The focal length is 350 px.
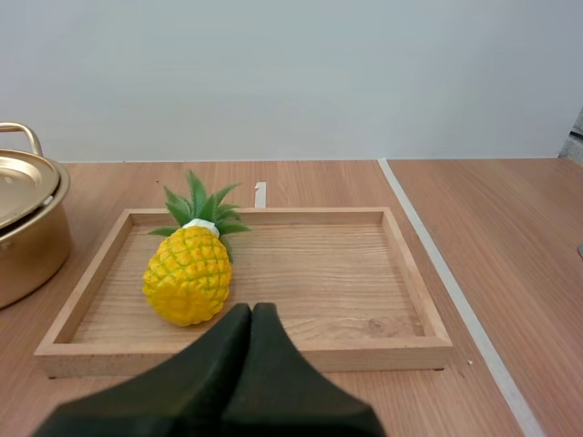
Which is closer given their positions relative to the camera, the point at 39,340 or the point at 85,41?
the point at 39,340

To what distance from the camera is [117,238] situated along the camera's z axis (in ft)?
1.022

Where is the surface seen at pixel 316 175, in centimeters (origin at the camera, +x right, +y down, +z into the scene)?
(2.9, -5.9, 44.8)

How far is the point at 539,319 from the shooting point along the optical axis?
0.269m

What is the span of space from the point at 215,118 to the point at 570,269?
1.338 ft

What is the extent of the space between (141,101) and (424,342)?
1.318 ft

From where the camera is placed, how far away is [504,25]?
0.393 metres

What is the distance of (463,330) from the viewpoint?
258mm

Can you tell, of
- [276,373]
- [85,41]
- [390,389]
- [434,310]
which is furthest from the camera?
[85,41]

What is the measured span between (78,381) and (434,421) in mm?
223

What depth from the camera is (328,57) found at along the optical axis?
0.404 meters

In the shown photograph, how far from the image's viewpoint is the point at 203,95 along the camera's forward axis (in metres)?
0.423

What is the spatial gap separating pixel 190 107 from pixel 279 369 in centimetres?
41.7

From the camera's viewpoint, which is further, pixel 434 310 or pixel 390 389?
pixel 434 310

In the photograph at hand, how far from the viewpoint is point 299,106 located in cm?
43.7

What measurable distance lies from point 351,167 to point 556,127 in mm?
284

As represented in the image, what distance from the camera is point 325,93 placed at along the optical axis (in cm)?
42.8

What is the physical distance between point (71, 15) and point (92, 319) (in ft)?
1.055

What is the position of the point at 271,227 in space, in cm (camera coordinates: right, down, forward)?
(-2.1, 0.5, 34.4)

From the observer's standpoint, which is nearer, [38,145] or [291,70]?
[38,145]

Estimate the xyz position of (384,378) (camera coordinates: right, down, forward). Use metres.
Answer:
(0.059, 0.101, 0.227)

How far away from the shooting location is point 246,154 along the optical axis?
1.548 ft

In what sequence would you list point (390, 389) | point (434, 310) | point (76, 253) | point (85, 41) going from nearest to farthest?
point (390, 389) → point (434, 310) → point (76, 253) → point (85, 41)
